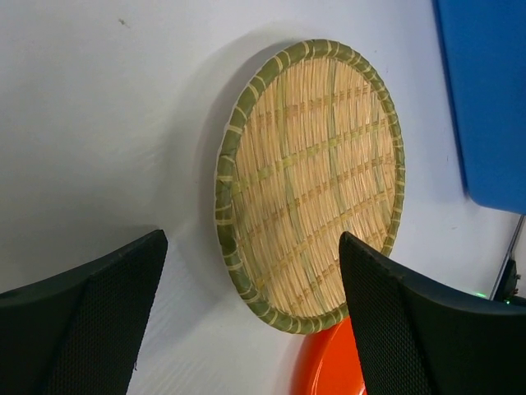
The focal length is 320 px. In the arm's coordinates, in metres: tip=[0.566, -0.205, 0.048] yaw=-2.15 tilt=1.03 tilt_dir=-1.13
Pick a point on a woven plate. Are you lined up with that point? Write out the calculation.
Woven plate: at (311, 169)
Where the gripper would land if lowered vertically: (237, 233)
Error right in the image ≈ 0.064 m
Error up in the image ≈ 0.032 m
Image right, in the arm's axes = (cos(yaw), sin(yaw)) = (cos(-2.15), sin(-2.15)) = (-0.547, -0.837)
Image up, in the arm's axes = (-sin(yaw), cos(yaw)) = (0.837, -0.547)
Move = error right · image right + error up · image up = 0.064 · (-0.547, -0.837) + 0.032 · (0.837, -0.547) = (-0.008, -0.071) m
Target = tip + move = (0.566, -0.205) + (-0.008, -0.071) = (0.558, -0.276) m
Distance to move = √((-0.008)² + (-0.071)²) = 0.071 m
Lined up (within 0.02 m)? 0.071 ≥ 0.02, so no
